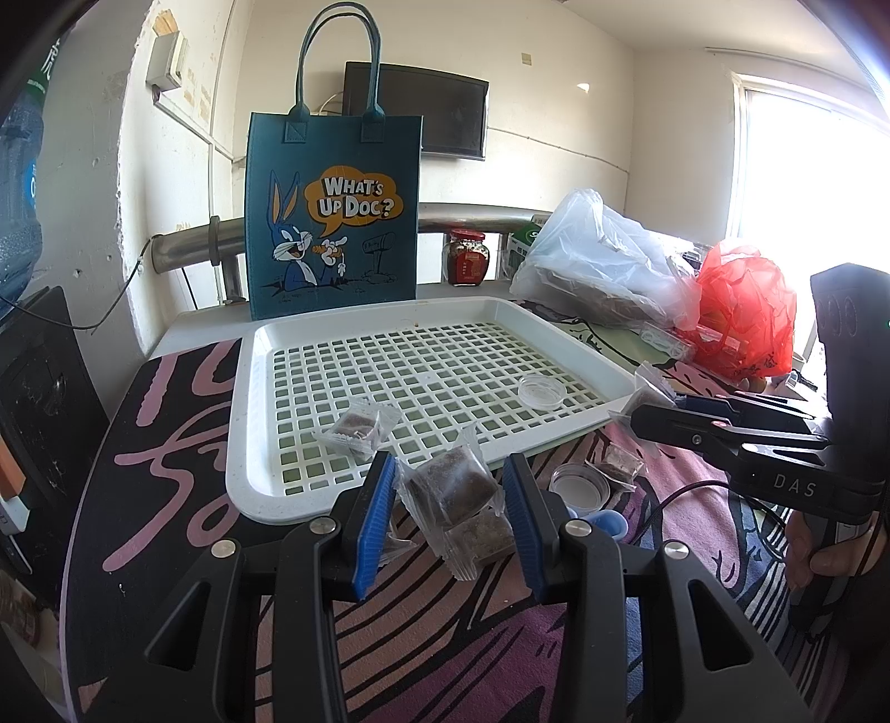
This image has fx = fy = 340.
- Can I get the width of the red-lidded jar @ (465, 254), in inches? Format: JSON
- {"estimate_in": 3.4}
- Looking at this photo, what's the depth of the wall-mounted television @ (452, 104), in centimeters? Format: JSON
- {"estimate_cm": 128.9}
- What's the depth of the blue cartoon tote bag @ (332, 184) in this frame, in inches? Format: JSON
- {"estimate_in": 16.0}
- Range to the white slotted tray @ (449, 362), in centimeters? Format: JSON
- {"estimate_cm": 32.3}
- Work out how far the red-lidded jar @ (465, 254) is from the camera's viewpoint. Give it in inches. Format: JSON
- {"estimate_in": 22.8}
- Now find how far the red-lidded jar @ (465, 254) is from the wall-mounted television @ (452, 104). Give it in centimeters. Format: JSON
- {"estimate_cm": 131.3}
